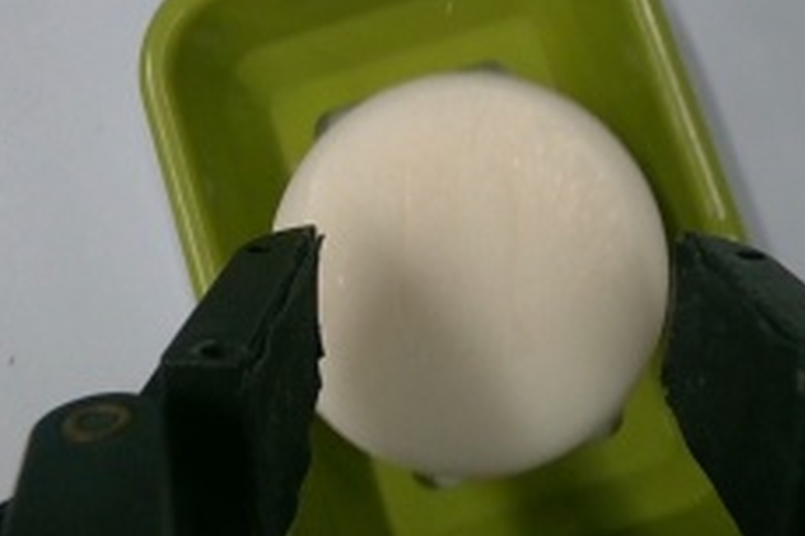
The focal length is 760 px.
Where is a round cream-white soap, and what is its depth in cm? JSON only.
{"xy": [474, 271], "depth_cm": 11.7}
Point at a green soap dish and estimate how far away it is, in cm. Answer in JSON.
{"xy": [204, 33], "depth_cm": 14.0}
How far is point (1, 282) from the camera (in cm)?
17.0
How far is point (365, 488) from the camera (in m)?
0.147
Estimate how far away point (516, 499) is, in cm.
14.6
